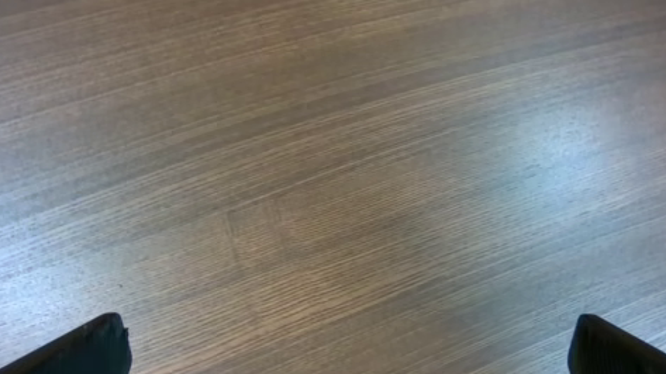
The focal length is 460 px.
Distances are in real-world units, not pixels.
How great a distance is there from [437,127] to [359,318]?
0.167 meters

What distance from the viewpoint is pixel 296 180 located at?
35.4cm

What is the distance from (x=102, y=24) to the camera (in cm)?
34.0

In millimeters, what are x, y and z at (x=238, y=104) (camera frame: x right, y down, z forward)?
(-72, -63, 352)

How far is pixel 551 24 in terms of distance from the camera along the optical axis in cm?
40.9

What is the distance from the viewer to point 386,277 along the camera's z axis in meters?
0.359

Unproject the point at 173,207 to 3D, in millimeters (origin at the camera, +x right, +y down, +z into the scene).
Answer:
(-115, 15, 337)

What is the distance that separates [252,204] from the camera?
1.138 ft

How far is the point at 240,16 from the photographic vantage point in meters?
0.359

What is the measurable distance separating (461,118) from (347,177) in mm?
112

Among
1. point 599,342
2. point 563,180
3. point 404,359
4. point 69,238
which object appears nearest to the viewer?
point 599,342

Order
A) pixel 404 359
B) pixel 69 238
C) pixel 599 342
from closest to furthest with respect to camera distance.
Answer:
pixel 599 342, pixel 69 238, pixel 404 359

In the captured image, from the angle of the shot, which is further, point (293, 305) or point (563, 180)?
point (563, 180)

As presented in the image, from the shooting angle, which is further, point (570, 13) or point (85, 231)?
point (570, 13)

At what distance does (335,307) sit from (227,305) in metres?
0.080

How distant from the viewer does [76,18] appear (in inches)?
13.30

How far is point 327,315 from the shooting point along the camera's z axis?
1.142 feet

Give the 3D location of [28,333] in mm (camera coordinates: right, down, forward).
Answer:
(-202, 98, 313)

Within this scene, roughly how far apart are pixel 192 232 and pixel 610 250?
355 mm

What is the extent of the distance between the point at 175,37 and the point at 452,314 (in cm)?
30.6

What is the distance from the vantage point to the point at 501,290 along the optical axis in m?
0.374

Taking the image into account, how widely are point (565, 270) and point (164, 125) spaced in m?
0.349

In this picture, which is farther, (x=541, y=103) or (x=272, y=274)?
(x=541, y=103)
